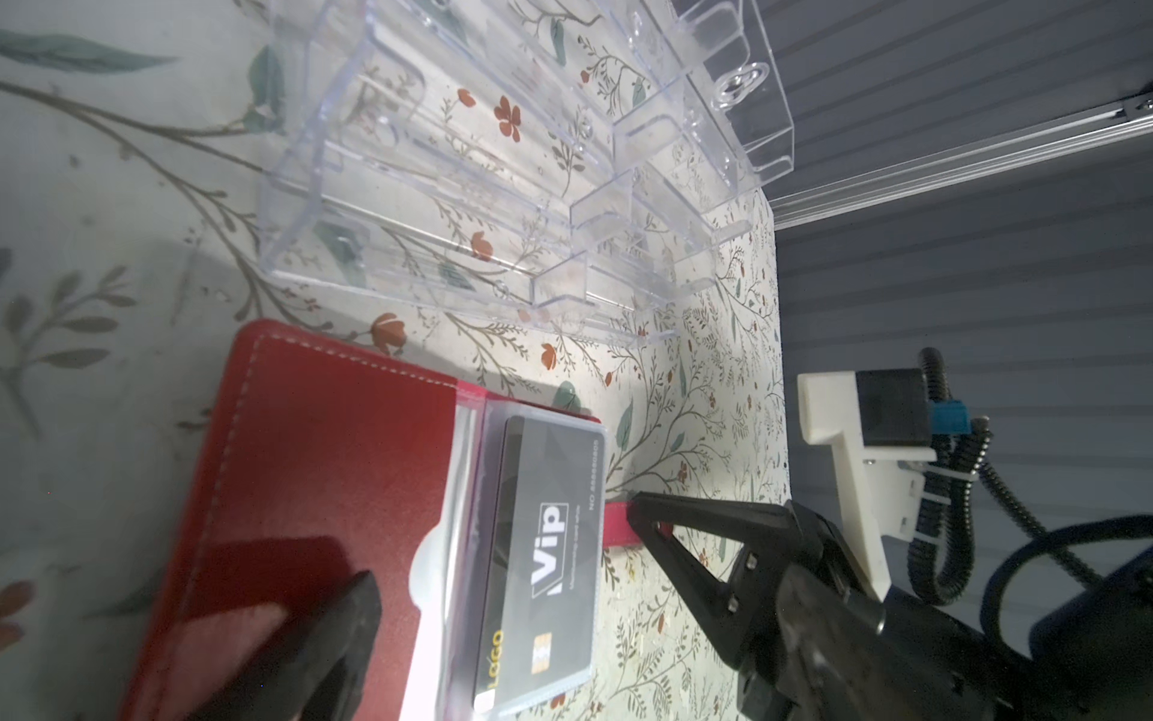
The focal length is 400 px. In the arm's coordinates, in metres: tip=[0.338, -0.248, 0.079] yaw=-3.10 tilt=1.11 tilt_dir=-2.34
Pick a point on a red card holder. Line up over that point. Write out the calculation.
Red card holder: pixel (322, 469)
Spot straight below the gripper: (457, 560)
Offset right in the image ≈ -0.040 m
Offset up in the image ≈ 0.027 m
Image right, in the arm's axes = (cos(yaw), sin(yaw)) = (cos(-3.10), sin(-3.10)) = (-0.999, -0.042)
Image up, in the arm's axes = (-sin(yaw), cos(yaw)) = (0.042, -0.999)
Move = offset right × image right + offset up × image up = -0.040 × (-0.999, -0.042) + 0.027 × (0.042, -0.999) = (0.041, -0.025) m
Goal = tip + move = (0.338, -0.248) + (0.041, -0.025) = (0.379, -0.273) m
Length of the move = √(0.041² + (-0.025)²) = 0.048 m
Lined up before the move (within 0.02 m)? 0.048 ≥ 0.02, so no
